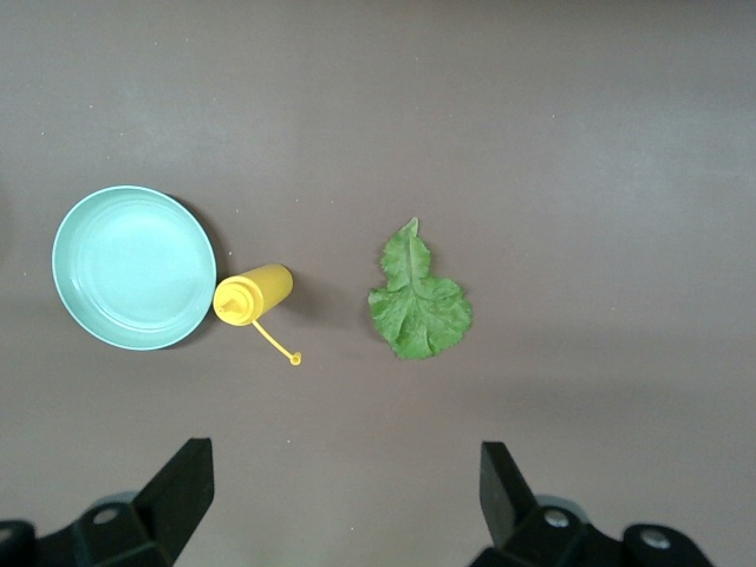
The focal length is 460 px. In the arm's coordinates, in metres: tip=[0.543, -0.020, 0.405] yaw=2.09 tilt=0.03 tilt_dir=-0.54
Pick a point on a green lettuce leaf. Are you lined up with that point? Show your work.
Green lettuce leaf: at (421, 312)
Spot straight below the gripper: (378, 291)
Offset right in the image ~ 0.052 m
Offset up in the image ~ -0.025 m
Image right, in the arm's axes = (cos(yaw), sin(yaw)) = (cos(2.09), sin(2.09)) = (-0.496, 0.868)
Image up, in the arm's axes = (-sin(yaw), cos(yaw)) = (-0.868, -0.496)
Move = offset right * image right + offset up * image up = 0.052 * (-0.496, 0.868) + (-0.025) * (-0.868, -0.496) = (-0.004, 0.058) m
Goal = tip + move = (0.543, -0.020) + (-0.004, 0.058) = (0.539, 0.038) m
Length of the move = sqrt((-0.004)**2 + 0.058**2) = 0.058 m
Lined up (within 0.02 m)? 0.058 >= 0.02, so no
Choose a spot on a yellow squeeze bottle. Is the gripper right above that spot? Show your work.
Yellow squeeze bottle: at (245, 295)
Spot straight below the gripper: (378, 291)
Offset right in the image ~ -0.118 m
Offset up in the image ~ 0.018 m
Image right, in the arm's axes = (cos(yaw), sin(yaw)) = (cos(2.09), sin(2.09)) = (-0.496, 0.868)
Image up, in the arm's axes = (-sin(yaw), cos(yaw)) = (-0.868, -0.496)
Move = offset right * image right + offset up * image up = -0.118 * (-0.496, 0.868) + 0.018 * (-0.868, -0.496) = (0.043, -0.111) m
Goal = tip + move = (0.543, -0.020) + (0.043, -0.111) = (0.586, -0.131) m
Length of the move = sqrt(0.043**2 + (-0.111)**2) = 0.119 m
Lined up (within 0.02 m)? 0.119 >= 0.02, so no
